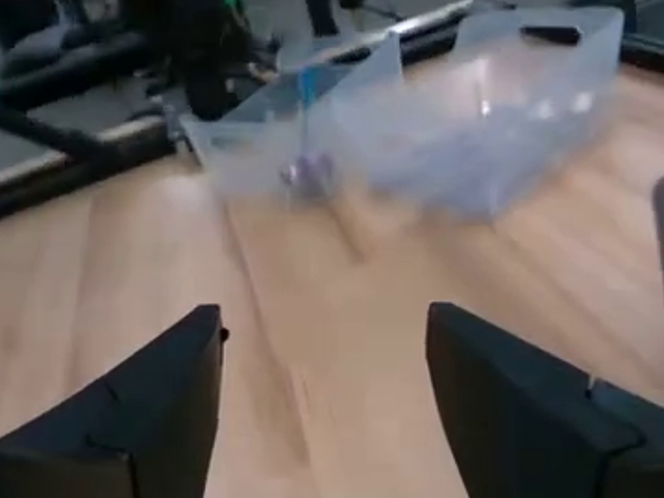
What is the distance between the camera and point <10, 86> in mm? -> About 814 mm.
What is the distance between the camera and point <492, 374> in mm? -> About 85 mm.
What is the distance between the camera and point <657, 115> in mm? -> About 486 mm.
What is the distance between the camera and point <208, 206> in mm? -> About 554 mm.
What is the distance between the camera and point <276, 100> in mm? -> About 656 mm.
What is the distance between the camera and point <12, 158> in mm? -> About 757 mm.
